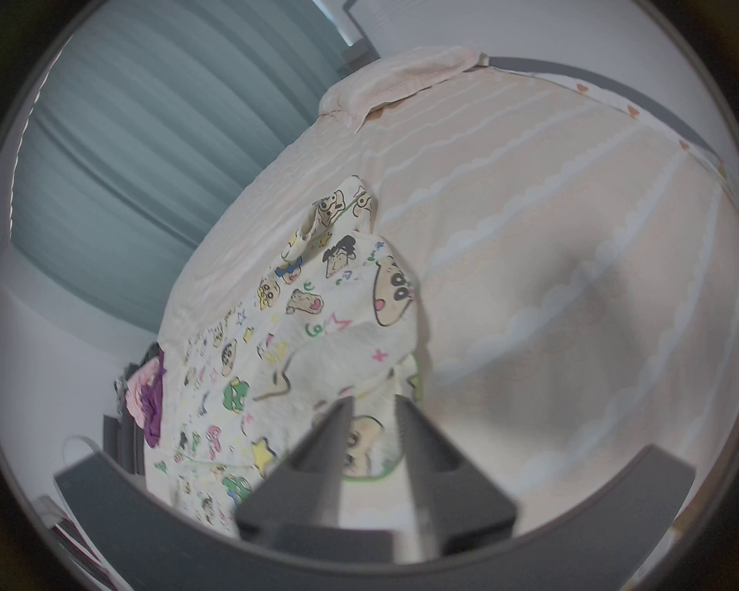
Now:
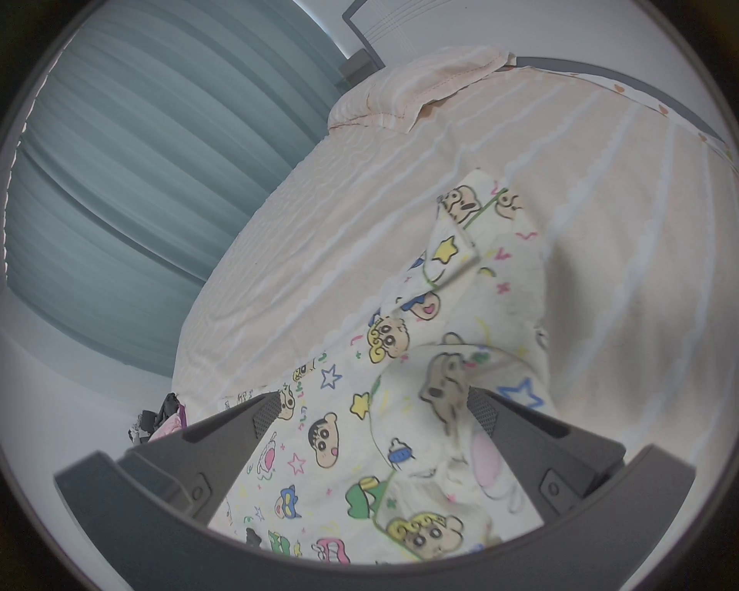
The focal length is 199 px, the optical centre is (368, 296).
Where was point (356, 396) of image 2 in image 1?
[247, 329]
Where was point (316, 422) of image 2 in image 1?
[226, 345]
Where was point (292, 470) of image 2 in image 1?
[210, 380]
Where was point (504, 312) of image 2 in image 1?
[316, 282]
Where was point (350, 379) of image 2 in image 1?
[249, 319]
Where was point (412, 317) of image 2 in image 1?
[282, 281]
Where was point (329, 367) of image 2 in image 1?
[241, 311]
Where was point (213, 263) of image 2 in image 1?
[206, 230]
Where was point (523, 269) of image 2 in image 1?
[343, 254]
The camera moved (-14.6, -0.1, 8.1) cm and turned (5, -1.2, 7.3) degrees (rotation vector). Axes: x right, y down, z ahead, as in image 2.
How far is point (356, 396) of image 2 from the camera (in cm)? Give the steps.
Same point in image 1: (247, 329)
Lens distortion: too large to triangulate
Estimated depth ≈ 17.1 cm
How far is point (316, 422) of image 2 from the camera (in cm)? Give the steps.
Same point in image 1: (226, 345)
Lens distortion: too large to triangulate
Estimated depth ≈ 18.0 cm
